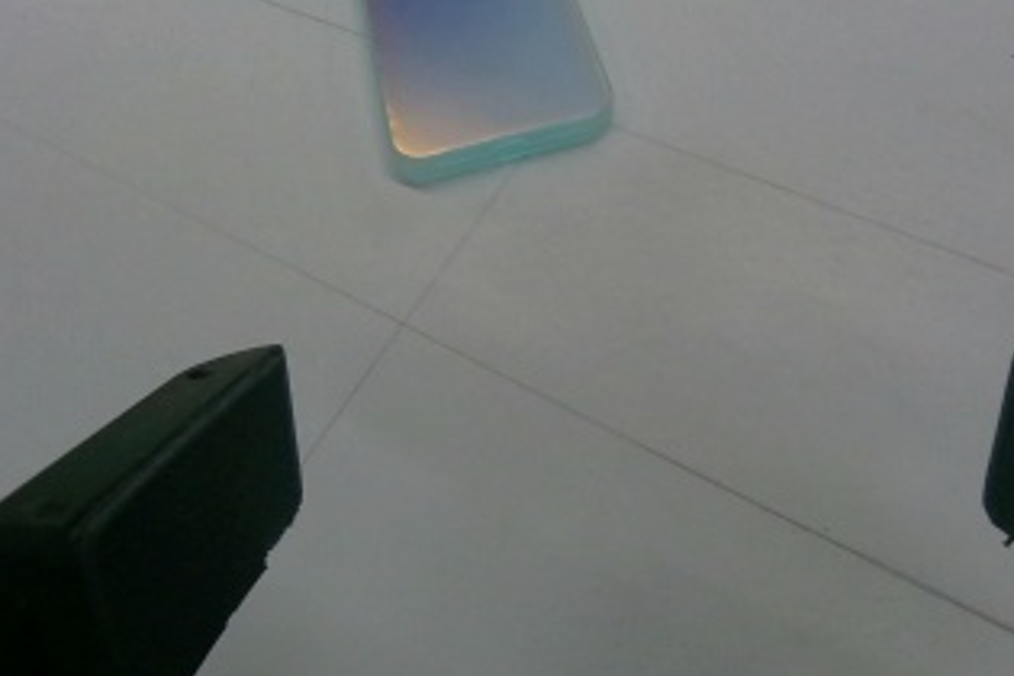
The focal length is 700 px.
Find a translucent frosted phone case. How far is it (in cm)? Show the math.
Location: (494, 85)
Edge pixels: (378, 68), (584, 29)
Apparent size = sqrt((584 - 378)^2 + (68 - 29)^2) = 210 px
Physical size: about 7.3 cm
Distance = focal length * physical size / apparent size = 700 * 7.3 / 210 = 24.3 cm
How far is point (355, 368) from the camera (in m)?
0.200
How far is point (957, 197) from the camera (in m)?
0.207
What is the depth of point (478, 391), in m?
0.193
